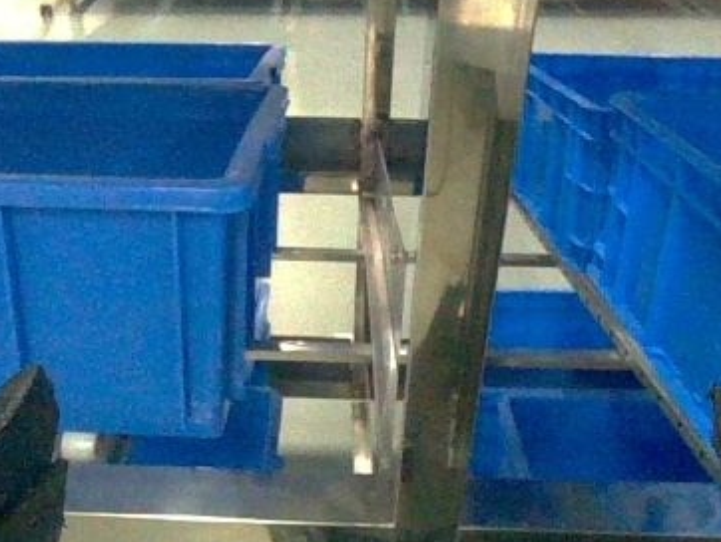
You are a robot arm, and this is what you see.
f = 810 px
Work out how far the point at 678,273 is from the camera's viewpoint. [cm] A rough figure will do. 57 centimetres.
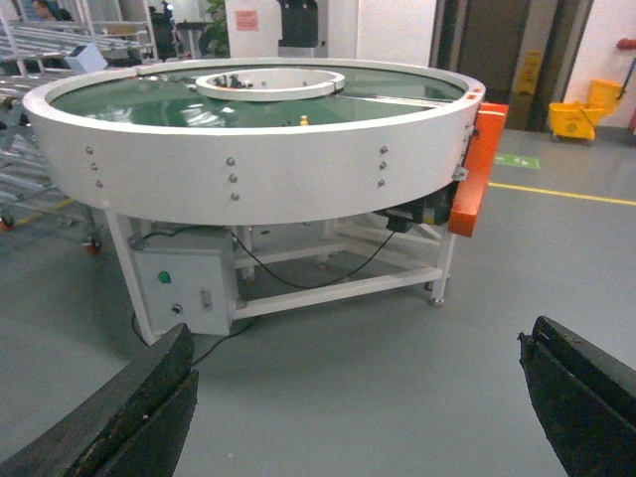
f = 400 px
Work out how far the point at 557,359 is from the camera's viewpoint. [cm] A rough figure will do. 9 centimetres.
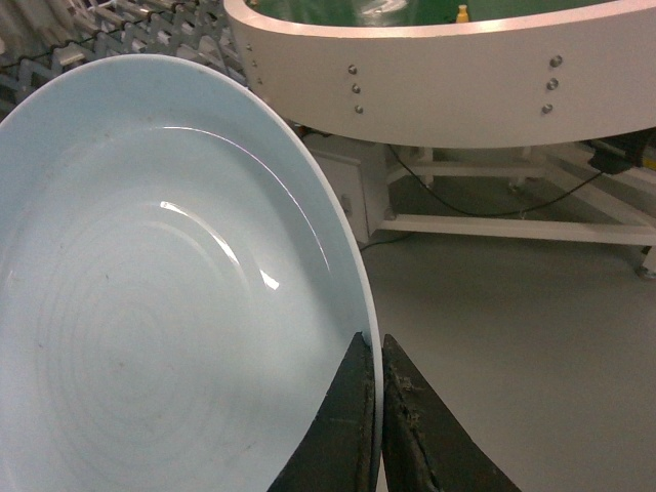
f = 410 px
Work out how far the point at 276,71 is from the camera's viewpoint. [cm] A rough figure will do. 103 centimetres.
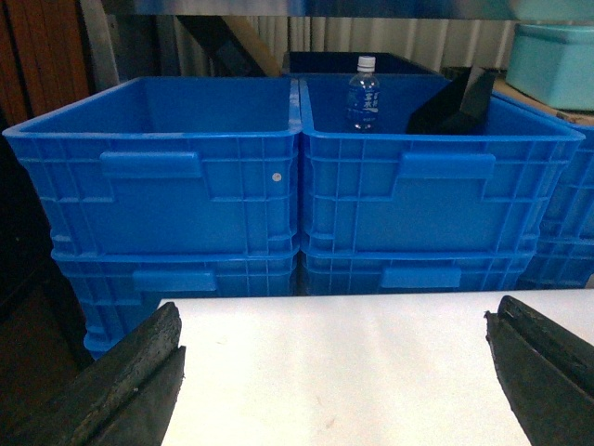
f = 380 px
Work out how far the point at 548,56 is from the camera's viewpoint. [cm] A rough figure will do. 54 centimetres.
